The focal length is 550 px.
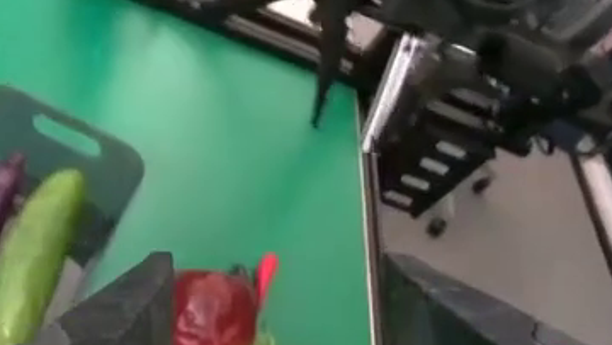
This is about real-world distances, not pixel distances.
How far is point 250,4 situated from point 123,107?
0.713 feet

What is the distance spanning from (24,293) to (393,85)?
49.4cm

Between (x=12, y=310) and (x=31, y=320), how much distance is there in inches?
0.55

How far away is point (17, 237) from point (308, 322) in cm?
26.2

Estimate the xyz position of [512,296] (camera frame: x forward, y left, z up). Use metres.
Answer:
(1.992, -0.697, -0.427)

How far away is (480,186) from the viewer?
7.386ft

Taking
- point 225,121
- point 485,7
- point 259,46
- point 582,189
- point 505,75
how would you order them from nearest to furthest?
1. point 485,7
2. point 505,75
3. point 225,121
4. point 259,46
5. point 582,189

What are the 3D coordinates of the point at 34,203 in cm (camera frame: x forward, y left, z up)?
(38.7, 20.3, -2.3)

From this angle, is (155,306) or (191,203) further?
(191,203)

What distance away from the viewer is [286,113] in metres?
0.66

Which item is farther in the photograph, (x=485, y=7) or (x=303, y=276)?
(x=303, y=276)

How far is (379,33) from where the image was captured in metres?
0.71

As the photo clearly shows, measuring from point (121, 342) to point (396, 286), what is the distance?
4.9cm

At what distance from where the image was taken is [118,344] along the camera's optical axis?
0.07 metres

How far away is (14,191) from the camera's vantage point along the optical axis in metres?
0.40

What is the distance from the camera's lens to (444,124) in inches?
31.80

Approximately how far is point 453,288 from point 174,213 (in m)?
0.43

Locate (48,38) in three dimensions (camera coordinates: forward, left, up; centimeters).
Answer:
(54.8, 27.1, 14.2)

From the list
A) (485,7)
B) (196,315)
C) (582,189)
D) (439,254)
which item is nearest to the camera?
(485,7)

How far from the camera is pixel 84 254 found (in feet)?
1.39

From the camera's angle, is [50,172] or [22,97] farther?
[50,172]

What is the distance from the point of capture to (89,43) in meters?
0.57

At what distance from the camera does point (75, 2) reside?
599 mm
